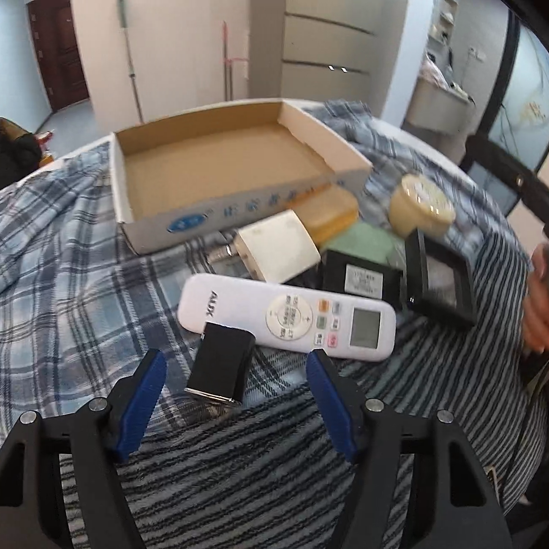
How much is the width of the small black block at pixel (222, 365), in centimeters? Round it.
About 3 centimeters across.
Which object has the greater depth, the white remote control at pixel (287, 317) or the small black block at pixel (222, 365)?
The white remote control is further.
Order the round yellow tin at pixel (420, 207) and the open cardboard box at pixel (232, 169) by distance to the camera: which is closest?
The round yellow tin sits closer.
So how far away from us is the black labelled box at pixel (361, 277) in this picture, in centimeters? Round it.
Approximately 17 centimeters.
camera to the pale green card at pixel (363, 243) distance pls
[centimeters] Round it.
I'd estimate 20 centimeters.
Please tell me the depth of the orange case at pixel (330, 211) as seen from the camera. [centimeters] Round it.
That's 19 centimeters.
